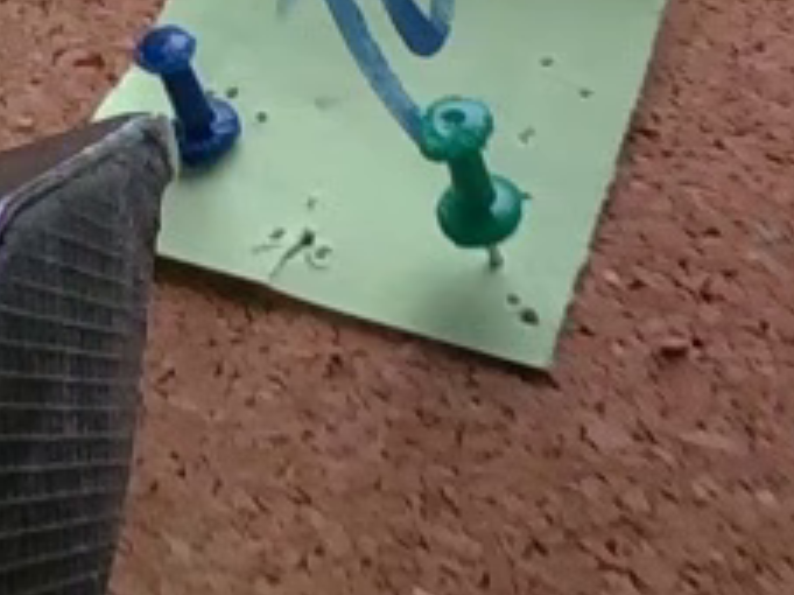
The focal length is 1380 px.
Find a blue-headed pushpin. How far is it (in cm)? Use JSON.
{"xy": [166, 50], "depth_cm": 12.2}
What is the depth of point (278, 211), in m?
0.125
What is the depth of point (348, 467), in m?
0.111
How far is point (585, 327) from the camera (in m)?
0.117
